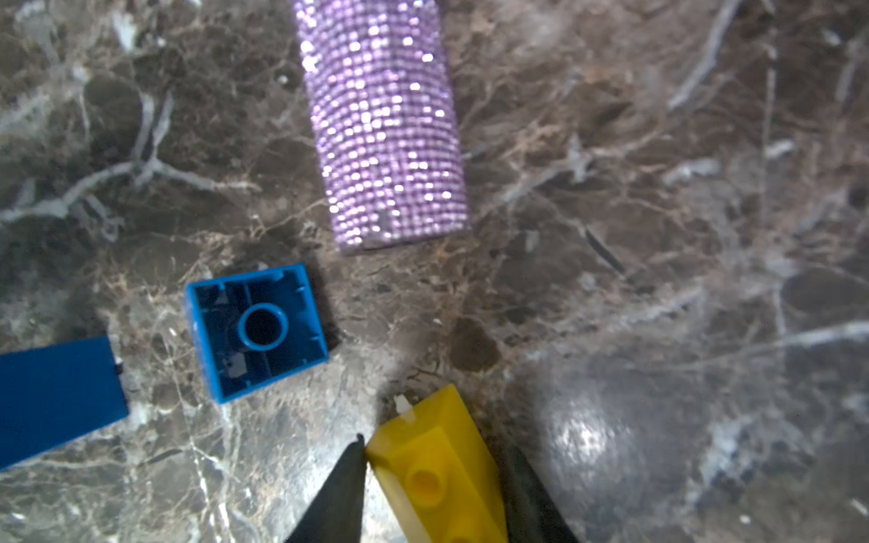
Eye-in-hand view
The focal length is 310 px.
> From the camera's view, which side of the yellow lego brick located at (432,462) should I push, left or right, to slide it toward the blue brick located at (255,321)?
right
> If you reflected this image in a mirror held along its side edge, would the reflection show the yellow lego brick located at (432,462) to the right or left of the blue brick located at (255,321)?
left
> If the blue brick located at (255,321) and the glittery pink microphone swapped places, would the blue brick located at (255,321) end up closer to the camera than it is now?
yes
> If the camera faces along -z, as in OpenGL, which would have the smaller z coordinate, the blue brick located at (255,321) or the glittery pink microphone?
the blue brick
